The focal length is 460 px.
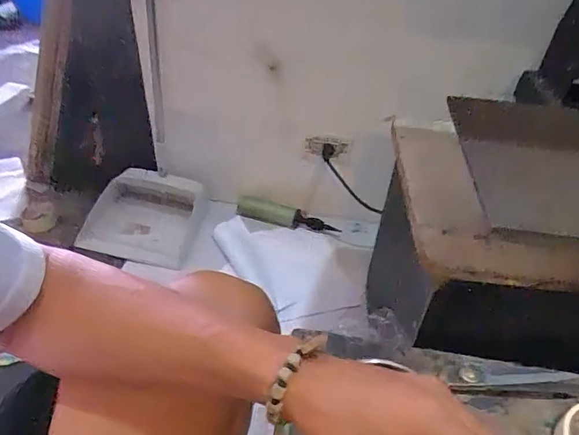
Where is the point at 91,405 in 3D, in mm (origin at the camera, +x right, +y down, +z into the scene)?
(-157, 149, 364)

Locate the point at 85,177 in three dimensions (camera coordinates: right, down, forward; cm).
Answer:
(-57.7, -11.4, 130.1)

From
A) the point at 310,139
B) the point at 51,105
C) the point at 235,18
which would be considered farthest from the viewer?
the point at 51,105

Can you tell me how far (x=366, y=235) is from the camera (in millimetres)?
1171

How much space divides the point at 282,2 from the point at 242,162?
2.364 feet

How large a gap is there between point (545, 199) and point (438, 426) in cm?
55.0

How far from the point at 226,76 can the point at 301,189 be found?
1.276 ft

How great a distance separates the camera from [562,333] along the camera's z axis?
0.588 metres

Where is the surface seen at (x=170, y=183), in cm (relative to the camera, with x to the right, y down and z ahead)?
(-30.0, -8.7, 116.3)

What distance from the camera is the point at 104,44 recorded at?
1038 millimetres

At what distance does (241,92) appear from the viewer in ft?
3.629

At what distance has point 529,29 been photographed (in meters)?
0.814

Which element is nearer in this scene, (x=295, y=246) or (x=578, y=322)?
(x=578, y=322)

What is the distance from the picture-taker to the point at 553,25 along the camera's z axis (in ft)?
2.681

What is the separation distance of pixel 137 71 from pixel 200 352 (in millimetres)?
904

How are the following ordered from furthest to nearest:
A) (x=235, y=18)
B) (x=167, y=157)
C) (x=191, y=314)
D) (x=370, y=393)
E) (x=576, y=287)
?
1. (x=167, y=157)
2. (x=235, y=18)
3. (x=576, y=287)
4. (x=191, y=314)
5. (x=370, y=393)

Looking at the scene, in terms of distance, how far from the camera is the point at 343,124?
3.449 feet

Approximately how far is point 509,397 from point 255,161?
0.958 meters

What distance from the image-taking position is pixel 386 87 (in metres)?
0.889

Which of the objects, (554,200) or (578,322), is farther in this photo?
(554,200)

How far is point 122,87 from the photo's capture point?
109.4 centimetres

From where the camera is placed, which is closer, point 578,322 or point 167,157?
point 578,322

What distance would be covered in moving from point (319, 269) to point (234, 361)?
0.863 metres
